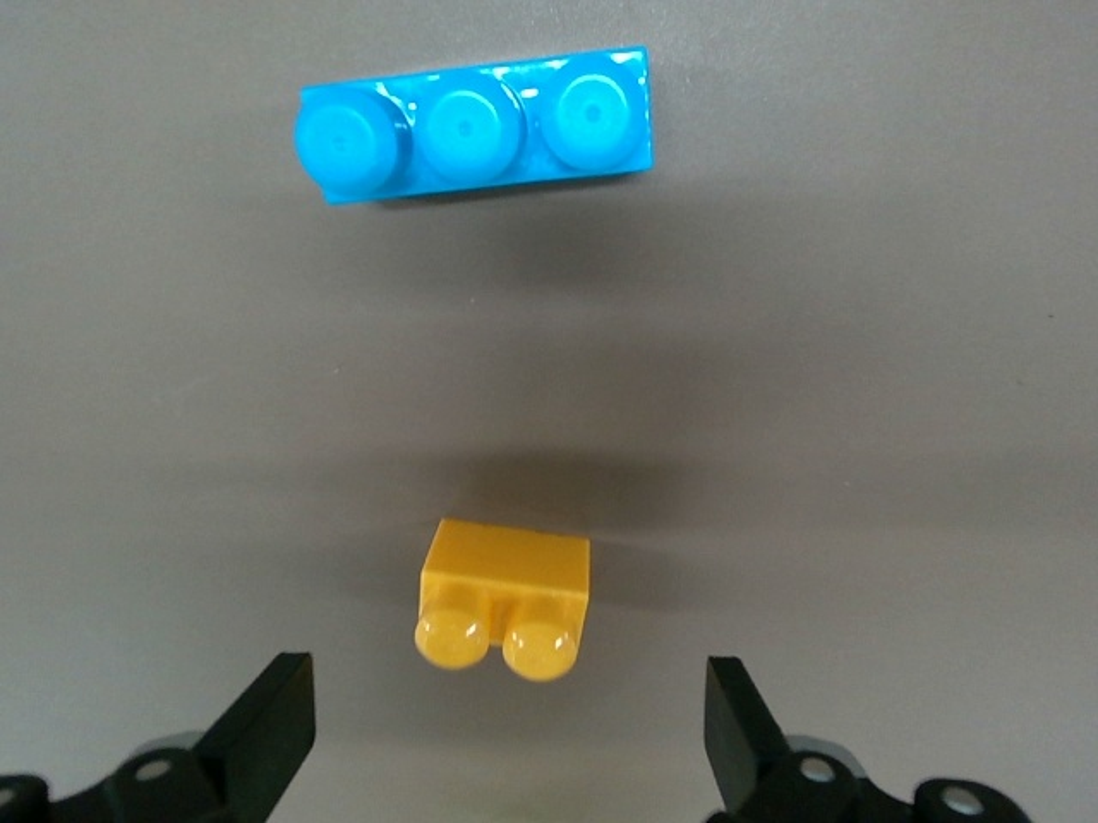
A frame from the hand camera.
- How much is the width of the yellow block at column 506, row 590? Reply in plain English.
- The span of the yellow block at column 506, row 590 from edge to edge is 6.2 centimeters.
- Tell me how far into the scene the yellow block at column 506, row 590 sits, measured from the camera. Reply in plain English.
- As far as I can tell, the yellow block at column 506, row 590 is 24.3 centimeters from the camera.
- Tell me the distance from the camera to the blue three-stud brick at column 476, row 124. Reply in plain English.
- The estimated depth of the blue three-stud brick at column 476, row 124 from the camera is 17.0 centimeters.
